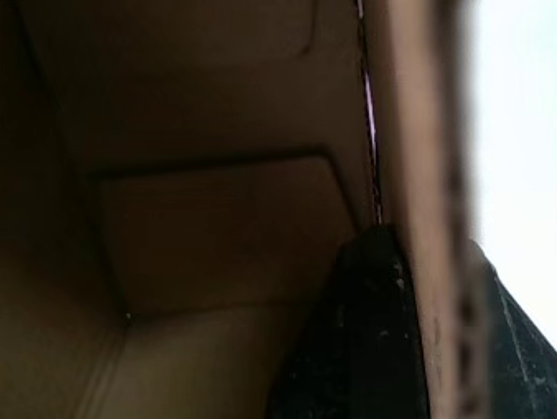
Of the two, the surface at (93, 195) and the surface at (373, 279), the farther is the surface at (93, 195).
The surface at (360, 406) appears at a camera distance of 6.2 cm.
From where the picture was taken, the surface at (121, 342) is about 14.0 cm away.
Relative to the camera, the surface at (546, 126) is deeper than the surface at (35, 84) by 8.4 cm.
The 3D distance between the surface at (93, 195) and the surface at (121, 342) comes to 3.3 cm.
